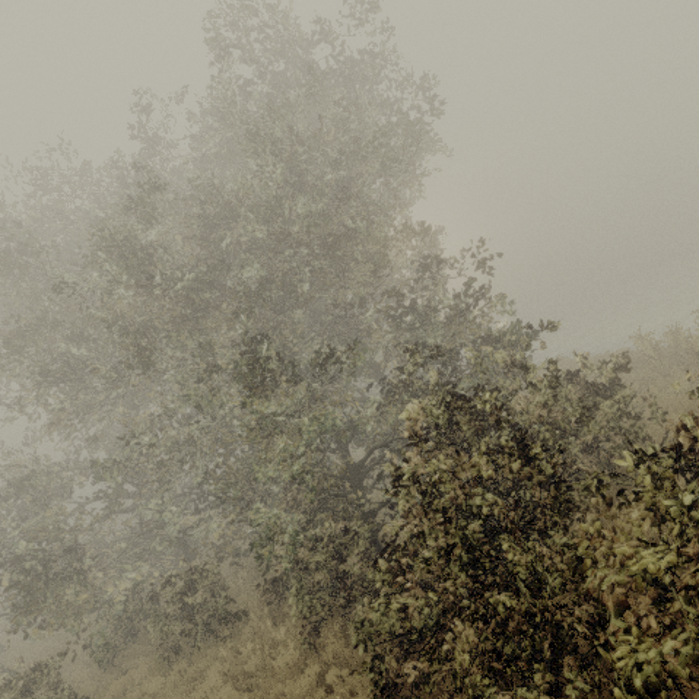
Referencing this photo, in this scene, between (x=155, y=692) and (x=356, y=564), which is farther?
(x=155, y=692)

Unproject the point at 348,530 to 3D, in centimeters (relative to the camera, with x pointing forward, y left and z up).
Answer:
(1073, -1, -406)

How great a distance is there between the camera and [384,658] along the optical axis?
745 centimetres

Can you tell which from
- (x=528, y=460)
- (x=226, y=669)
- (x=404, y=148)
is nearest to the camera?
(x=528, y=460)

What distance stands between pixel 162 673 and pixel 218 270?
1111 cm

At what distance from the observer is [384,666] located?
7.36 m

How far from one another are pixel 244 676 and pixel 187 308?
8859 mm

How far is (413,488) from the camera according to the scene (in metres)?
6.88

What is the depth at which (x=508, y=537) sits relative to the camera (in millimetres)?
5829

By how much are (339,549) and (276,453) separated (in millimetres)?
3315

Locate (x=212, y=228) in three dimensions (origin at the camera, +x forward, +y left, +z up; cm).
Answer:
(1207, 345, 311)

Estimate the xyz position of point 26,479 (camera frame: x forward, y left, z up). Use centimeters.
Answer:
(1547, 998, -401)

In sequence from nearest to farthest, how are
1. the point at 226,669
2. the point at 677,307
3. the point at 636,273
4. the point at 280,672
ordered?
the point at 280,672, the point at 226,669, the point at 677,307, the point at 636,273

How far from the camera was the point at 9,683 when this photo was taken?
40.7 ft

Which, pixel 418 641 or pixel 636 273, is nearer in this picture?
pixel 418 641

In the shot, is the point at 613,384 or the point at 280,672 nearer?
the point at 280,672

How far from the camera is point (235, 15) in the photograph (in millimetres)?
12701

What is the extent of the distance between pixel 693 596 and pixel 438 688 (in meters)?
5.02

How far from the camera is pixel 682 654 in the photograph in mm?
4344

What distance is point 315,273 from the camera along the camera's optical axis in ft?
37.9

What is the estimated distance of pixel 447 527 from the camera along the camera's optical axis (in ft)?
19.0
